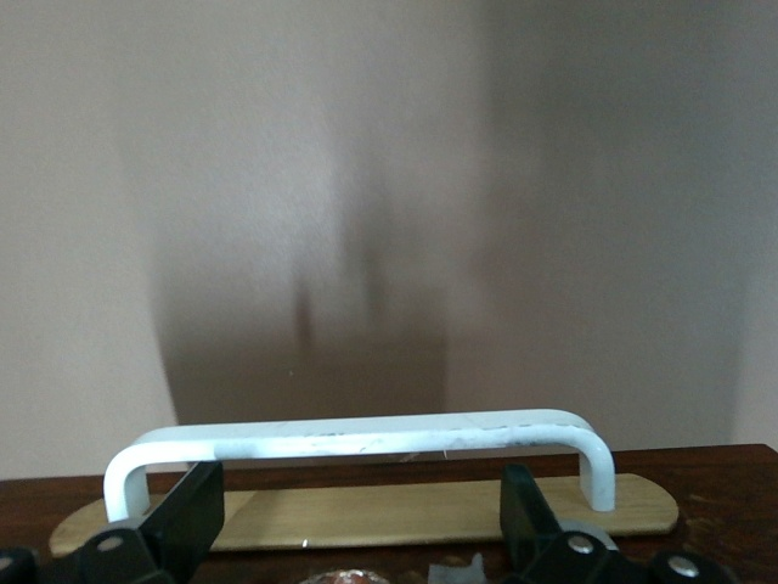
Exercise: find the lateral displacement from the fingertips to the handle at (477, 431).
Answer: 3.6 cm right
